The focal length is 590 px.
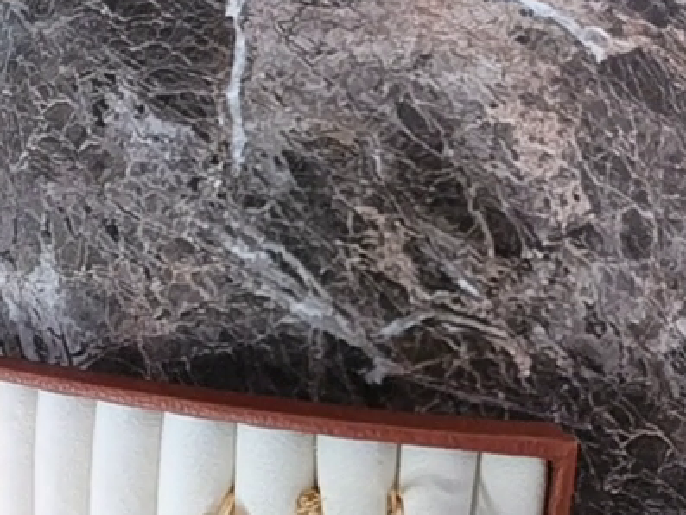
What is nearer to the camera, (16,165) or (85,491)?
(85,491)

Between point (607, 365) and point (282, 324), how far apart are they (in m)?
0.07

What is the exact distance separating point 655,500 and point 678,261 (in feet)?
0.17

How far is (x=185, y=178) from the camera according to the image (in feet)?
0.44

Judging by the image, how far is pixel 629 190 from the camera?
4.63 inches

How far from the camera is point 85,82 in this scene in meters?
0.14

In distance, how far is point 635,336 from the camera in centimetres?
11.3

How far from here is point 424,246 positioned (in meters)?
0.12

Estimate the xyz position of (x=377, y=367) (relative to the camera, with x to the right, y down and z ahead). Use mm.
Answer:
(7, 23, 121)

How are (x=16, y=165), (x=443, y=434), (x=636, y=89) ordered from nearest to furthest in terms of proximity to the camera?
(x=443, y=434) < (x=636, y=89) < (x=16, y=165)

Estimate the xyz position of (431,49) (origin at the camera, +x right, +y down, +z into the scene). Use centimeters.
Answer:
(2.0, -4.8, 13.0)

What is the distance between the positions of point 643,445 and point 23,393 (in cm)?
13.1

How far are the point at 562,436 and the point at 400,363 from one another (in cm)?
3.8

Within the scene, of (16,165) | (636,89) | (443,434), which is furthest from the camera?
(16,165)

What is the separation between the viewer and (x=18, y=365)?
4.54 inches

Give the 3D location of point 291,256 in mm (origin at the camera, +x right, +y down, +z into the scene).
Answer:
(-11, 0, 128)

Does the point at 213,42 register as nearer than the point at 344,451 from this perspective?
No

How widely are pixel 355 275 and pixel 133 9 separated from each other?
0.314ft

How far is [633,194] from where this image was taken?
4.62 inches

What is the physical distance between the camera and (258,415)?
0.324ft

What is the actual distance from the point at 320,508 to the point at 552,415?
5.1cm

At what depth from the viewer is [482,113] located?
0.412 ft
